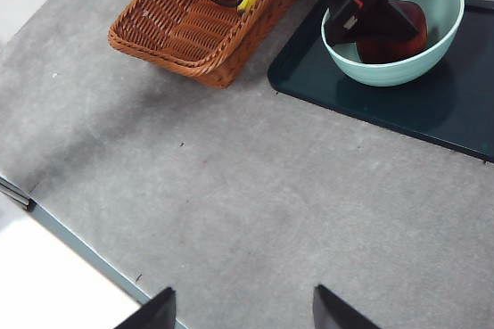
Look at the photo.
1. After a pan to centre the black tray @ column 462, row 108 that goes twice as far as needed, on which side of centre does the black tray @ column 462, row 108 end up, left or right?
left
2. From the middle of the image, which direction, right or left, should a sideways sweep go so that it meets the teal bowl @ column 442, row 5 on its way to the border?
right
